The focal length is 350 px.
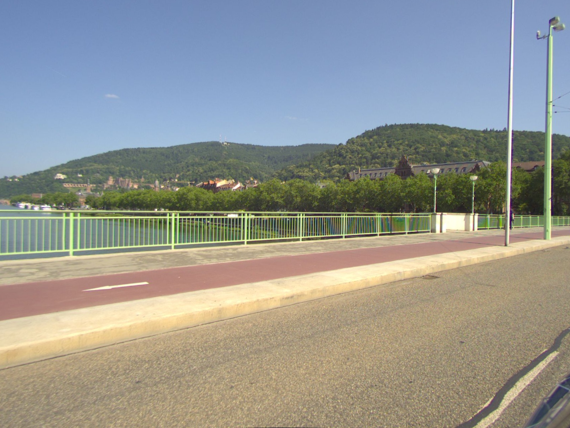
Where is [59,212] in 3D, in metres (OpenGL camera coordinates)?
(-5.19, 0.05, -8.10)

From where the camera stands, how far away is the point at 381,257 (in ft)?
31.8

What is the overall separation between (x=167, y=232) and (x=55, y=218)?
2671mm

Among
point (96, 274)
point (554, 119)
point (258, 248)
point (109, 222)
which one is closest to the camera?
point (96, 274)

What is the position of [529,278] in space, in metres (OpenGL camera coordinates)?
(5.60, -1.41, -8.14)

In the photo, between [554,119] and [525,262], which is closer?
[525,262]

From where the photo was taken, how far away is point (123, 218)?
29.5 ft

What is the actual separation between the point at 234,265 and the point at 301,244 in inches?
175

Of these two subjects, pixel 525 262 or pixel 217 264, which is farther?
pixel 525 262

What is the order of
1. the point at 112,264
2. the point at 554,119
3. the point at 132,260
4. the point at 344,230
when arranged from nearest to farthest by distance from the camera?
the point at 112,264 → the point at 132,260 → the point at 344,230 → the point at 554,119

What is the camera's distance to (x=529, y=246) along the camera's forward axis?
13.9m

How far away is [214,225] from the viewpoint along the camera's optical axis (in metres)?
10.8

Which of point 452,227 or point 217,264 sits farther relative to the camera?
point 452,227

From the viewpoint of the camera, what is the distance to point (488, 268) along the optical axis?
9.45m

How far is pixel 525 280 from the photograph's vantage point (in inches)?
310

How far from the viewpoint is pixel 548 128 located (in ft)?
58.9

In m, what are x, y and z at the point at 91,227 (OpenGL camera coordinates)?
(-4.62, -0.30, -8.40)

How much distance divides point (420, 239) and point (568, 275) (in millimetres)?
6593

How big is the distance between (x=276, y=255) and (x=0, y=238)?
6117 millimetres

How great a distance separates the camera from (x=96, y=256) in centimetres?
843

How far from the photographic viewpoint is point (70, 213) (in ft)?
27.1

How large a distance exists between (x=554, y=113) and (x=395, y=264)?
1563 cm

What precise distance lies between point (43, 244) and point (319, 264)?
20.5 ft
